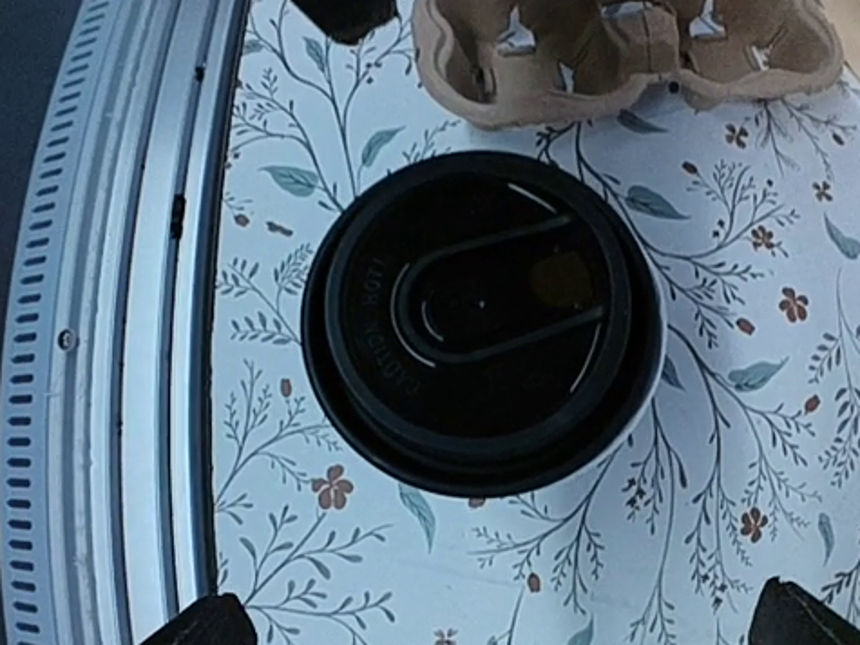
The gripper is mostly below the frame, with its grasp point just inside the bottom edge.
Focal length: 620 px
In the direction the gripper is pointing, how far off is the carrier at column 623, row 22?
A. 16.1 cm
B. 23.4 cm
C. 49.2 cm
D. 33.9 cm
B.
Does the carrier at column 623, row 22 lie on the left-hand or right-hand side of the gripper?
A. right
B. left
A.
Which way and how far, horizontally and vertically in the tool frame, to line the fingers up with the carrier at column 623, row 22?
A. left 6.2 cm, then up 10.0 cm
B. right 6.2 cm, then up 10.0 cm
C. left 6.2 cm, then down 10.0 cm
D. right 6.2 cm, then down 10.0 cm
B.
